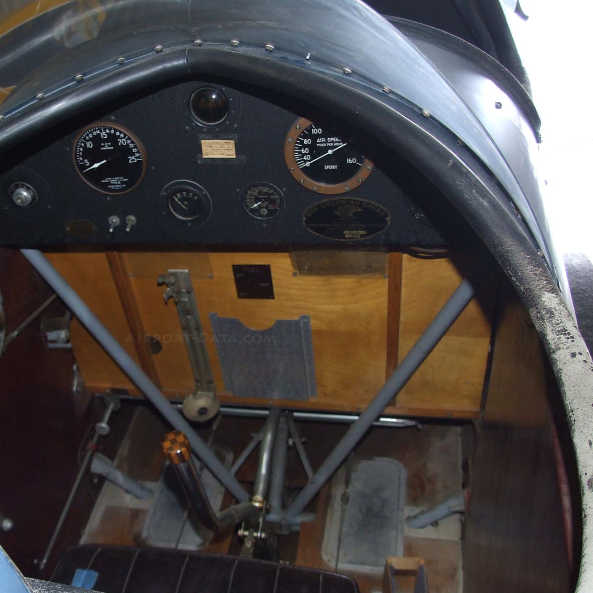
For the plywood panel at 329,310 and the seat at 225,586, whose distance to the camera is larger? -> plywood panel
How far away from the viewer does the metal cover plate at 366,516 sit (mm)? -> 1412
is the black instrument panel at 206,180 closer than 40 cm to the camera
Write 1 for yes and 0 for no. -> 0
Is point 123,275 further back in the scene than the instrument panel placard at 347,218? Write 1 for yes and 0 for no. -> 1
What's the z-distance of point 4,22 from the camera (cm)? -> 98.1
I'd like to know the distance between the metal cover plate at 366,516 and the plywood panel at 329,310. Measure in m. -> 0.365
